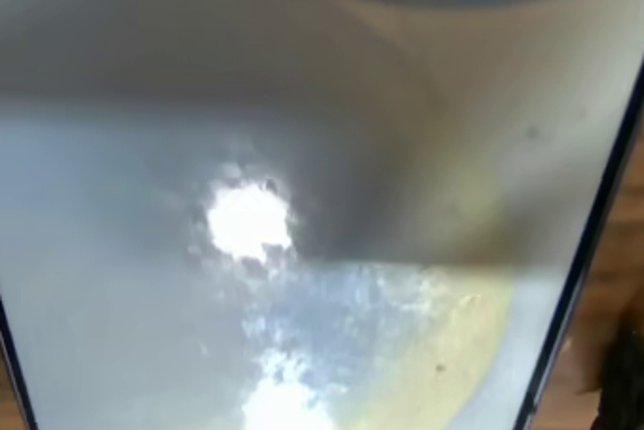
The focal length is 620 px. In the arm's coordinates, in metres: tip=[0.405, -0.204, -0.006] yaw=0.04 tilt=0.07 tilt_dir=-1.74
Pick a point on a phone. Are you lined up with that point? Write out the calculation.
Phone: pixel (291, 29)
Going straight down, the gripper lands at: (263, 375)
Offset right in the picture ≈ 0.003 m
Offset up in the picture ≈ 0.056 m
Picture right, in the arm's axes = (cos(yaw), sin(yaw)) = (cos(0.04), sin(0.04)) = (0.999, 0.040)
Picture up, in the arm's axes = (-sin(yaw), cos(yaw)) = (-0.040, 0.999)
Move = offset right × picture right + offset up × picture up = 0.003 × (0.999, 0.040) + 0.056 × (-0.040, 0.999) = (0.001, 0.056) m
Goal = tip + move = (0.405, -0.204) + (0.001, 0.056) = (0.406, -0.148) m
Length of the move = √(0.001² + 0.056²) = 0.056 m
Lined up (within 0.02 m)? 0.056 ≥ 0.02, so no
